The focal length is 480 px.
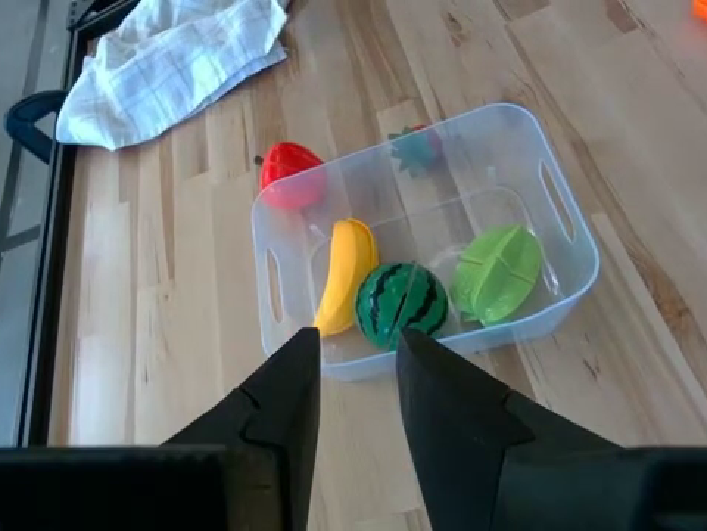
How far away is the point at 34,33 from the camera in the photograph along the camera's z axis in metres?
2.645

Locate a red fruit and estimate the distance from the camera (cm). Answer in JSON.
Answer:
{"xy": [290, 168], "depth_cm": 39.5}

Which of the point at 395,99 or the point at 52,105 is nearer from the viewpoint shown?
the point at 395,99

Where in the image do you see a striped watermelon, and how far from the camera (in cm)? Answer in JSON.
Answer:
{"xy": [402, 301], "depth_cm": 31.2}

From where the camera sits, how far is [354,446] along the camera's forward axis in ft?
1.078

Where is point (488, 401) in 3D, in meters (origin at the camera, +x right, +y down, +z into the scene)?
(0.020, 0.020, 0.072)

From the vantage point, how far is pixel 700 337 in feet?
0.982

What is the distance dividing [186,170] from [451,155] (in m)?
0.278

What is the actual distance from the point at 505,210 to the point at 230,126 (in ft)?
0.999

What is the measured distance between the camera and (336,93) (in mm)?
479

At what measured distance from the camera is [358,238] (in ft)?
1.154

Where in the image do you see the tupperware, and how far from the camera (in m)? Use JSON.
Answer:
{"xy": [283, 288], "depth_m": 0.383}

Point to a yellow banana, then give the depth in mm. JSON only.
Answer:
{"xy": [343, 273], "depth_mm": 341}

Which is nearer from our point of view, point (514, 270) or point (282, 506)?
point (282, 506)

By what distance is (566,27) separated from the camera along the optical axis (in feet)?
1.406

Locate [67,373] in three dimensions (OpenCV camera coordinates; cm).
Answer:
(-27.0, 10.2, 42.9)

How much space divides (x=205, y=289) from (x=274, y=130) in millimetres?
178

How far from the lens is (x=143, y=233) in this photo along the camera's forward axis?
1.568ft

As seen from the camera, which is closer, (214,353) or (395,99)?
(214,353)

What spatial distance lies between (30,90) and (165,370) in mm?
2735

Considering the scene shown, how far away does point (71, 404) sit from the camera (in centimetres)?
41.3
